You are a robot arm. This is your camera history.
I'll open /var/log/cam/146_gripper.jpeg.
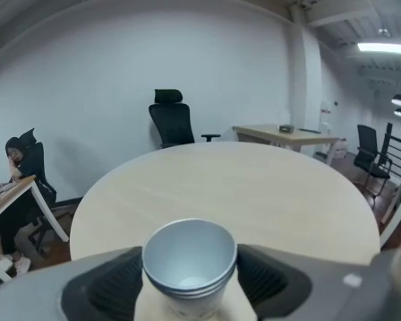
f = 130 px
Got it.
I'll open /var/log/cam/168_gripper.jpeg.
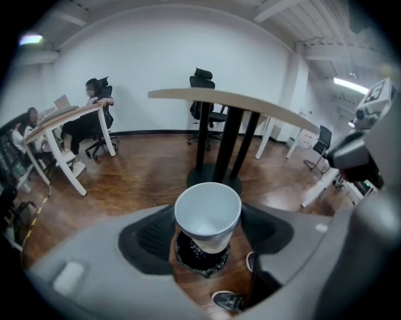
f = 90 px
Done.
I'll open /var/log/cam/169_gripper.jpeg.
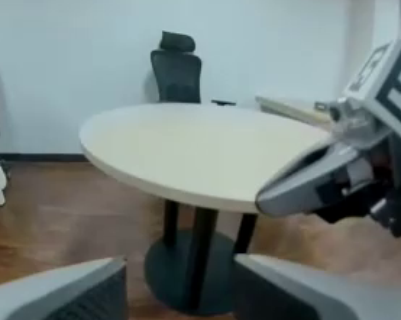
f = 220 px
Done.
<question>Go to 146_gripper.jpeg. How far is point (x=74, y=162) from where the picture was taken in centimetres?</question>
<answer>I'd say 117.6 cm.</answer>
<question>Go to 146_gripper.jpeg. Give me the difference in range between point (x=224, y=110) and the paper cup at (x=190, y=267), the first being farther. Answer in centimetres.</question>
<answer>Point (x=224, y=110) is farther by 154.8 cm.</answer>
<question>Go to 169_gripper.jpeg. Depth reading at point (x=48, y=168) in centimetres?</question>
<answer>Point (x=48, y=168) sits about 163.7 cm away.</answer>
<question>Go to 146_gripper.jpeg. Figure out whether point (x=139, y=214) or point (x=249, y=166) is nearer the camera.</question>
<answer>Point (x=139, y=214) is closer.</answer>
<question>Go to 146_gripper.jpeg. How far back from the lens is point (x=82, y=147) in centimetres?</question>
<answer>Depth: 117.8 cm.</answer>
